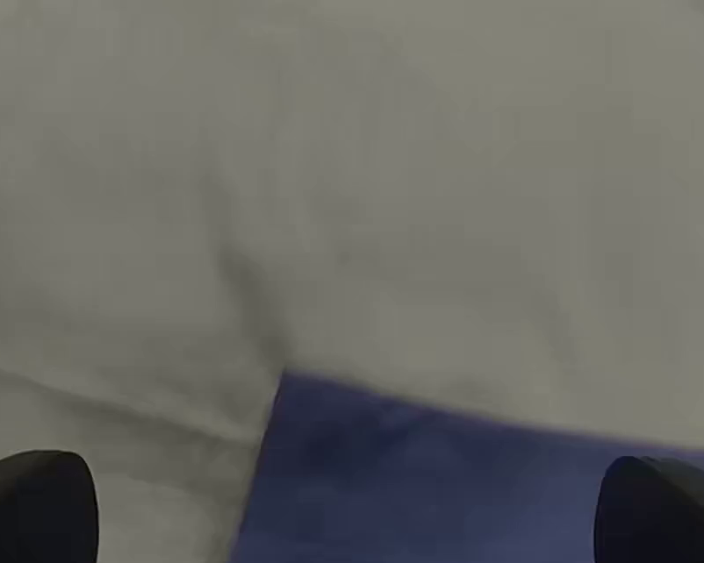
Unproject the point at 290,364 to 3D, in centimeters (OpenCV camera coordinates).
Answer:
(-1.9, 2.7, 15.8)

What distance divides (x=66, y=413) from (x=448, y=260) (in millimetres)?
141

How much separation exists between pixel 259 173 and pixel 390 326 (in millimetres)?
74

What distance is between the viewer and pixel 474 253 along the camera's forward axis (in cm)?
17.8

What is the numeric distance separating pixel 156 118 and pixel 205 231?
2.23 inches

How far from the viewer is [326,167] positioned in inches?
7.23

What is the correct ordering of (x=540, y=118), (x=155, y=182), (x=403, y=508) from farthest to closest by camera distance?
(x=540, y=118) > (x=155, y=182) > (x=403, y=508)

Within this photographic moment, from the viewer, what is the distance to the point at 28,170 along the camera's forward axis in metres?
0.169

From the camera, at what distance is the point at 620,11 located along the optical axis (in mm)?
248

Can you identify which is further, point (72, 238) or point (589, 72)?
point (589, 72)

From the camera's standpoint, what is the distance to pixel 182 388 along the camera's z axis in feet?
0.495

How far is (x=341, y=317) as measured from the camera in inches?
6.49

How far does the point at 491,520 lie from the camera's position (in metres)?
0.148

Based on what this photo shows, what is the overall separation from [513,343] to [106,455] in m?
0.140

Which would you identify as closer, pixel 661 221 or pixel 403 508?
pixel 403 508

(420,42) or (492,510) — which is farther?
(420,42)

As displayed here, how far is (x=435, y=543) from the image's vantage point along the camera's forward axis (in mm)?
144

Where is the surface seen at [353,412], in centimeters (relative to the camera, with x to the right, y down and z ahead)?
(0.0, 4.2, 15.6)

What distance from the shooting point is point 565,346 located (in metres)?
0.169

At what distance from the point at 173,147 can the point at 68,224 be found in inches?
1.97

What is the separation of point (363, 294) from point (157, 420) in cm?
7.9

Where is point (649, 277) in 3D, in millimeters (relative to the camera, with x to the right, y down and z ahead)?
(122, 1, 182)

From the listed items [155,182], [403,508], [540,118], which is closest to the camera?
[403,508]
